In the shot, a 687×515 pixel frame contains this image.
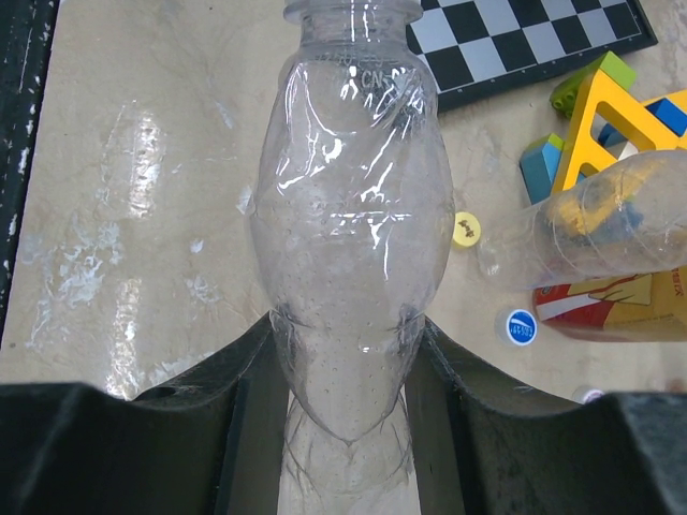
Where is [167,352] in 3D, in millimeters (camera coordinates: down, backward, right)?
(59, -278, -122)

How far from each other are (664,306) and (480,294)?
0.418 feet

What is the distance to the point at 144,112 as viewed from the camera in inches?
11.73

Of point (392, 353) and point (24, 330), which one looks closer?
point (392, 353)

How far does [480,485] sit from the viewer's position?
0.060 m

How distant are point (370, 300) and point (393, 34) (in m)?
0.062

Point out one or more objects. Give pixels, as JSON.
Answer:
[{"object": "clear bottle", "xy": [349, 215]}]

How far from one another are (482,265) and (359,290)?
27.8 cm

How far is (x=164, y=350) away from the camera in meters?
0.278

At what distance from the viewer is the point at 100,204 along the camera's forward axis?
0.281 metres

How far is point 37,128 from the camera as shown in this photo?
0.277 m

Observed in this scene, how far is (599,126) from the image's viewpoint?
38.7 centimetres

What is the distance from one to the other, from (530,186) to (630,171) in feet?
0.515

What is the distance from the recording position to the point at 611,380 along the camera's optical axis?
1.210 ft

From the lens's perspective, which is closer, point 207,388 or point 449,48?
point 207,388

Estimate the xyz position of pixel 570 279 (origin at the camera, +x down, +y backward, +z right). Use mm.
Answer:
(10, -273, 142)

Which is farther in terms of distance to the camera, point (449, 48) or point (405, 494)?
point (449, 48)

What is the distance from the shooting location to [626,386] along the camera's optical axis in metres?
0.372
